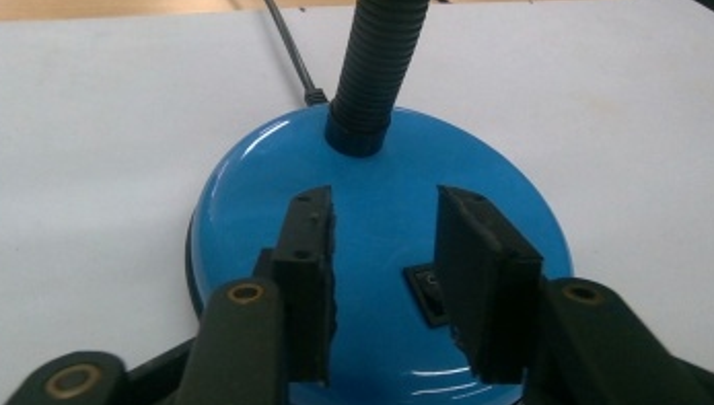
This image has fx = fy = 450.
> Find a small black rocker switch. Give the pixel, then the depth in m.
(426, 297), 0.135 metres
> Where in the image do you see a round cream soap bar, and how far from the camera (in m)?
No round cream soap bar in view, so I can't say.
